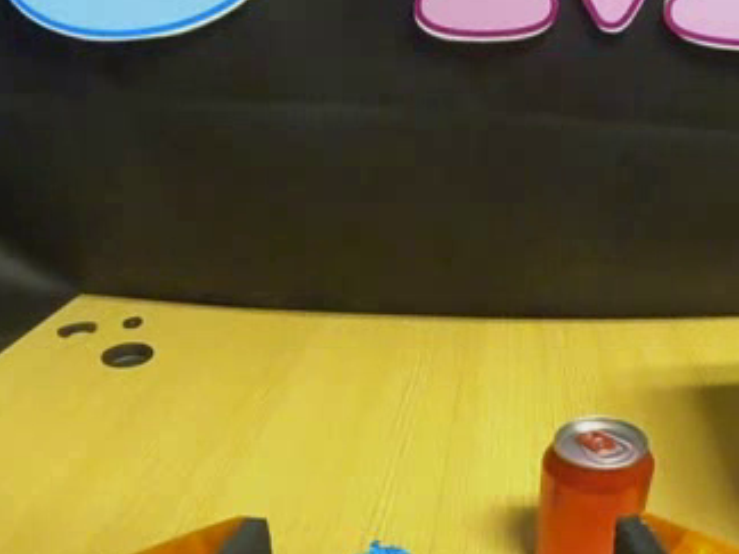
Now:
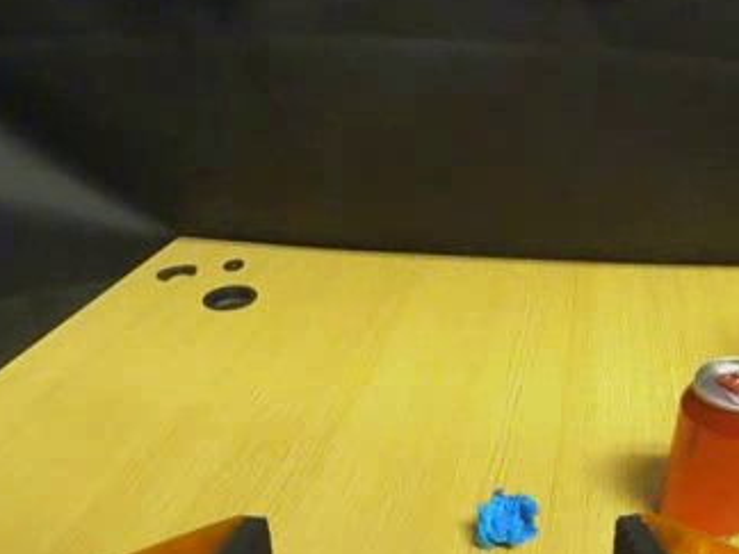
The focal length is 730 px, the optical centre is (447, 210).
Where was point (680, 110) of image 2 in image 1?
[558, 167]
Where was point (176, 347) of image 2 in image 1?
[76, 401]
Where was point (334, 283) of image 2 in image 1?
[228, 340]
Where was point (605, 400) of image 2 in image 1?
[486, 453]
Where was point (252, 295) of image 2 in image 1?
[148, 352]
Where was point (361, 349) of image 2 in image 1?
[249, 406]
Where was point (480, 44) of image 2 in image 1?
[360, 106]
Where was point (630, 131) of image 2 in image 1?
[509, 188]
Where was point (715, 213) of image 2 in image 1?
[597, 265]
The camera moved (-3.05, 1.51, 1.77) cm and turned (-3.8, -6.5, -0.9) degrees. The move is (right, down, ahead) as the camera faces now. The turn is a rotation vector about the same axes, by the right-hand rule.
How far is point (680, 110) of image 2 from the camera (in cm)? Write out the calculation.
Match in image 1: (558, 167)
Lens distortion: too large to triangulate
Depth by eye: about 61.1 cm
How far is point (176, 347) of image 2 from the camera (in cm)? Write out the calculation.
Match in image 1: (76, 401)
Lens distortion: too large to triangulate
Depth by eye: about 58.2 cm
